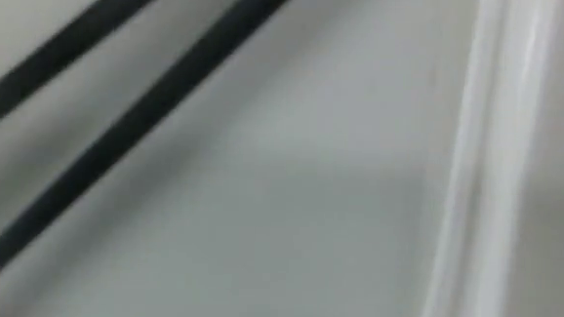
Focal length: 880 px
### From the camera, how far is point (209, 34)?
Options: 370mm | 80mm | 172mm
172mm

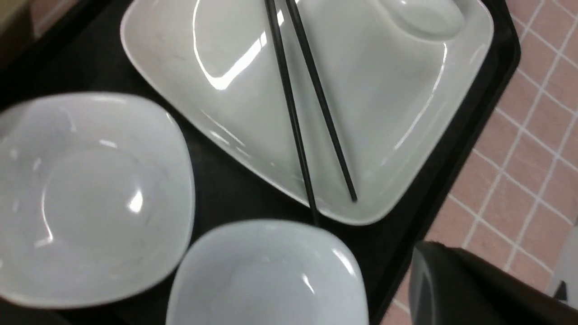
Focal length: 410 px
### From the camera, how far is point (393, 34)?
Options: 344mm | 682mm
344mm

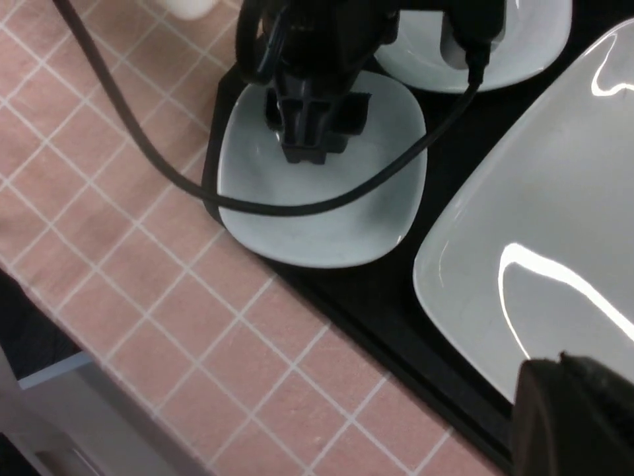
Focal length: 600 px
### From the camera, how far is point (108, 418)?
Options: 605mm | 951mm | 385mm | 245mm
605mm

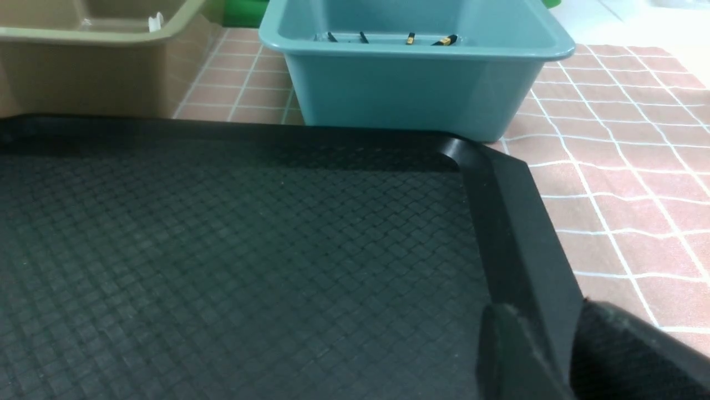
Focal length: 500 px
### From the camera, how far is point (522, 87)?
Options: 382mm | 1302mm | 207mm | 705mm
382mm

